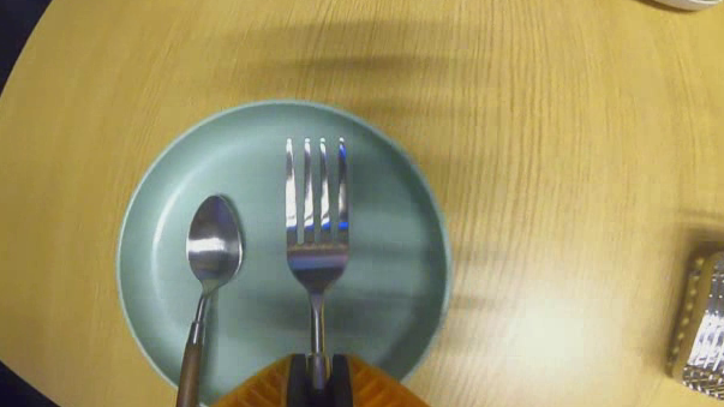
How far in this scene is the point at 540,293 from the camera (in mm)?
207

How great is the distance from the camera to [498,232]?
8.62 inches

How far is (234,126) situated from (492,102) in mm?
164

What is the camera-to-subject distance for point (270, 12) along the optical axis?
11.05 inches

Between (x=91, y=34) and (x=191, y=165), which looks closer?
(x=191, y=165)

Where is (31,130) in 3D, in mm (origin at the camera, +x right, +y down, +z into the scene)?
(-345, -92, 301)

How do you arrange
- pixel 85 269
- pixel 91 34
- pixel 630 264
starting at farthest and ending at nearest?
pixel 91 34 → pixel 85 269 → pixel 630 264

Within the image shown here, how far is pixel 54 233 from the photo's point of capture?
0.270 m

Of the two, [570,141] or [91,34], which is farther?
[91,34]

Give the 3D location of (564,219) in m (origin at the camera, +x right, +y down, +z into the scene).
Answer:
(0.122, 0.010, 0.214)

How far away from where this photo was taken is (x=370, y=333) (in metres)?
0.211

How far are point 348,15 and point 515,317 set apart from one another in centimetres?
26.4

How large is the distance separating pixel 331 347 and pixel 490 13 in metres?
0.281

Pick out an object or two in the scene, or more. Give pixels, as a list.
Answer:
- fork (316, 217)

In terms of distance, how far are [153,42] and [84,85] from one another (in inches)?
3.44

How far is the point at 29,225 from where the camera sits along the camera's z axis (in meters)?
0.278

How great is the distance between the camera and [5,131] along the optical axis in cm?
31.2

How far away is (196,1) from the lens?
300 mm
